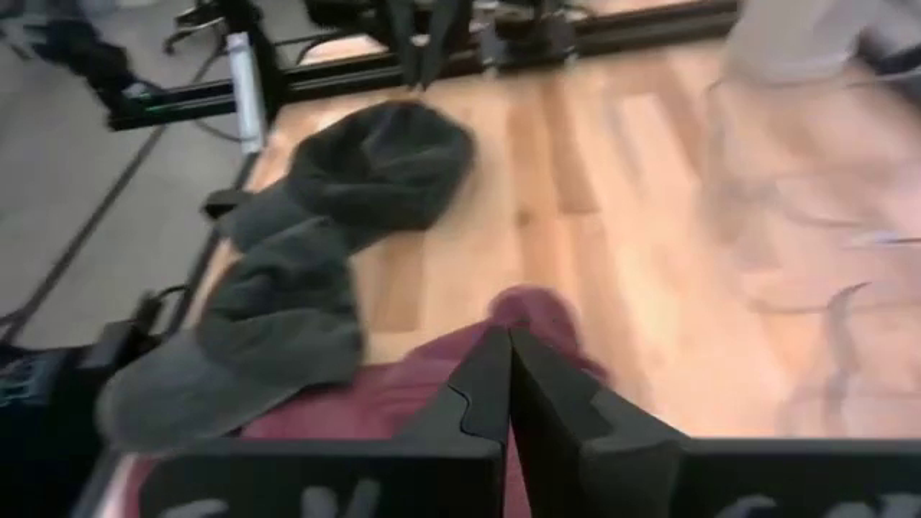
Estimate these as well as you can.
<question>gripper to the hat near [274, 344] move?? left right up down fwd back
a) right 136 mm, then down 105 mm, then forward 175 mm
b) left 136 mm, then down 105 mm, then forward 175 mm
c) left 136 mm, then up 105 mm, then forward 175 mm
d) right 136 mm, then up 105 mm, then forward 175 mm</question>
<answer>b</answer>
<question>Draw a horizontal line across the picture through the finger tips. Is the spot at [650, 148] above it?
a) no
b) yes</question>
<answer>b</answer>
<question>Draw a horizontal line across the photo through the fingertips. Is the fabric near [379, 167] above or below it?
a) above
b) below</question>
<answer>a</answer>
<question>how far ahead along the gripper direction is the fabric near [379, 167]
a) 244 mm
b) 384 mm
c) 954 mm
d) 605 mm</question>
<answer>b</answer>
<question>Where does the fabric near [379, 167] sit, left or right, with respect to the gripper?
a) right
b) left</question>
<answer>b</answer>
